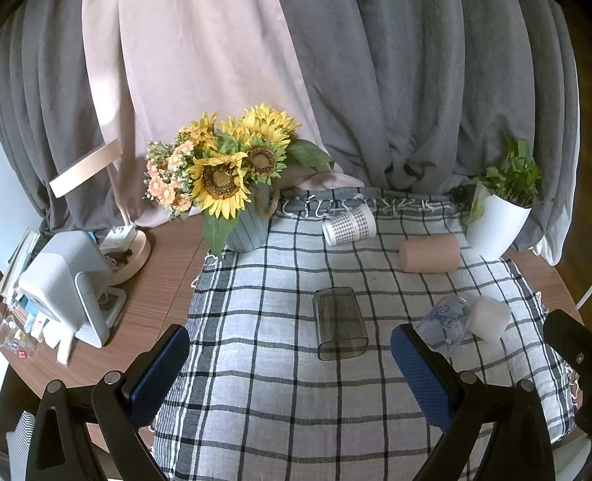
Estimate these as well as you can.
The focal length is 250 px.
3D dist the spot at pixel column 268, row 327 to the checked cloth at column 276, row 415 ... 0.138 m.
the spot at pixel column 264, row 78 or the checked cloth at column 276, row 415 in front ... The checked cloth at column 276, row 415.
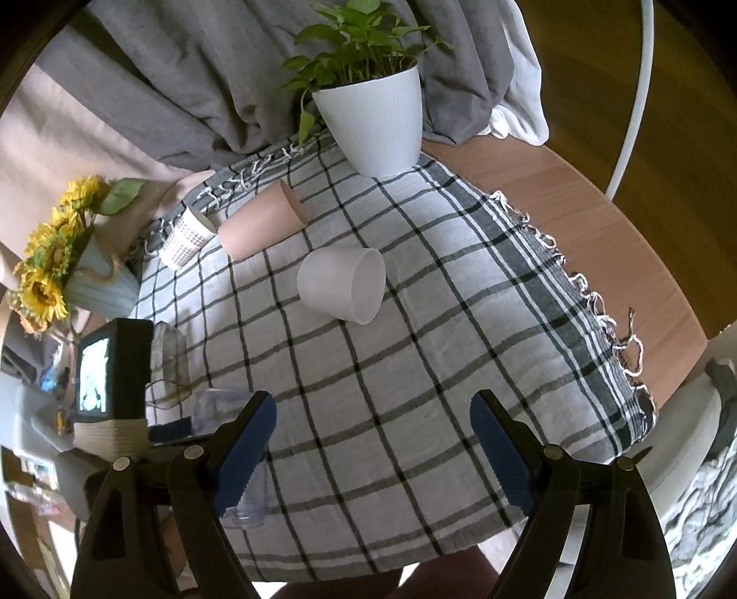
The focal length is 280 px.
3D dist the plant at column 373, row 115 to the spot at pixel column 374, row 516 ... 0.408 m.
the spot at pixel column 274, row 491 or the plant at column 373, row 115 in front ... The spot at pixel column 274, row 491.
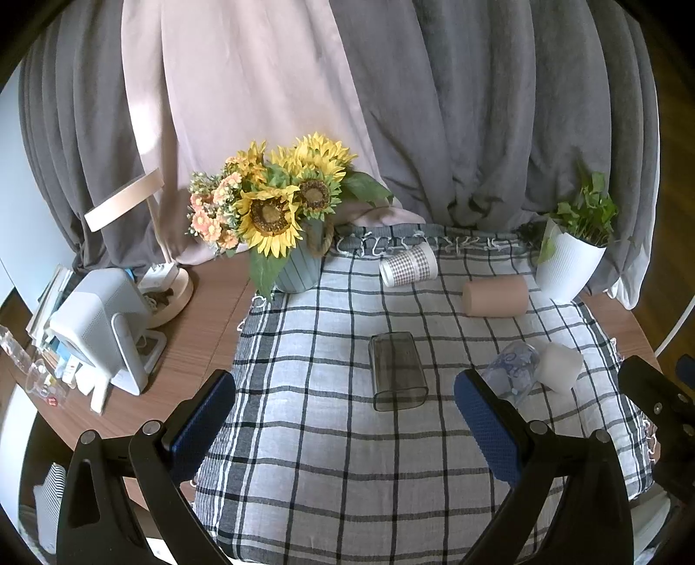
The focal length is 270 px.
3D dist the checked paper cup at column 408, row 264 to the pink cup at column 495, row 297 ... 0.163 m.
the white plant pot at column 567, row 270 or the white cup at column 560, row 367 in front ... The white cup.
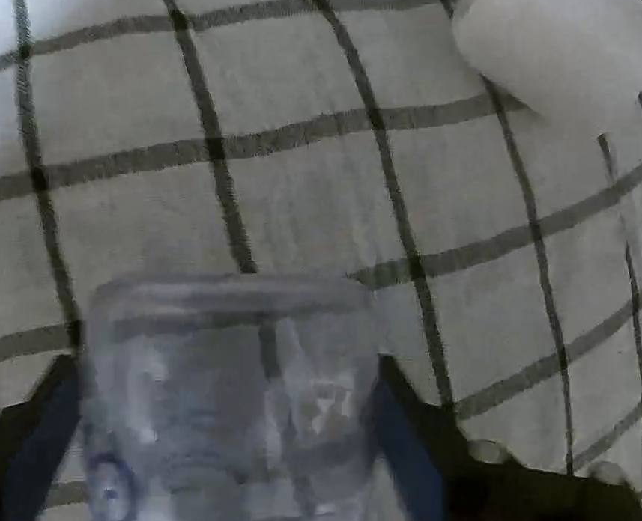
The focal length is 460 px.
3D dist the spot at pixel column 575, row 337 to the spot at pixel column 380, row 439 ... 0.115 m.
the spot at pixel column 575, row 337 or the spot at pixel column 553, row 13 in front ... The spot at pixel column 553, row 13.
